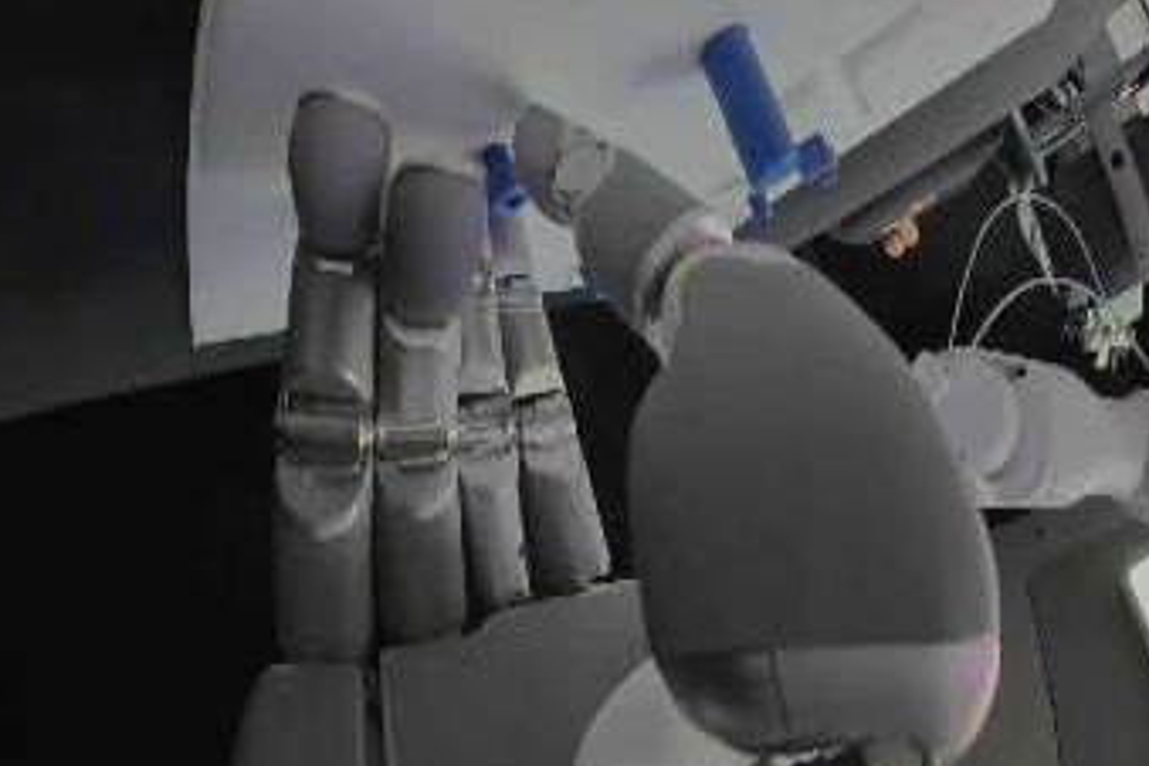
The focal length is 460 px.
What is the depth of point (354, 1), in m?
0.069
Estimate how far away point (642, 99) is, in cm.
15.4
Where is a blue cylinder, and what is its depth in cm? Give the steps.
Pixel: (750, 106)
Edge pixels: (720, 33), (778, 178)
Size in pixels = √((778 − 720)² + (178 − 33)²) = 156 px
True size ≈ 3.9 cm
Depth = focal length × true size ÷ size in pixels = 460 × 3.9 ÷ 156 = 11.5 cm
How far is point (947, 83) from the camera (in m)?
0.271
